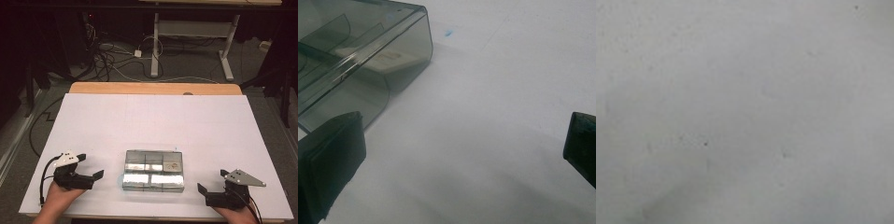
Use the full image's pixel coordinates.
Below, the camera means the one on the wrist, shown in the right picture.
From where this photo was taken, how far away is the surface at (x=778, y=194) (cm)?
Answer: 12.2 centimetres.
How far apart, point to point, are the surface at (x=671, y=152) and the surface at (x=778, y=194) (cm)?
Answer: 3.2 centimetres.
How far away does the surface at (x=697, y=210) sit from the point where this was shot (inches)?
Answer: 4.6 inches.
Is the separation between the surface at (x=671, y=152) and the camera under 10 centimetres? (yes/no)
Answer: No.
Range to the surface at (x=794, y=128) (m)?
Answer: 0.134 metres.
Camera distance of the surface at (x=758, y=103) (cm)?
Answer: 13.7 centimetres.
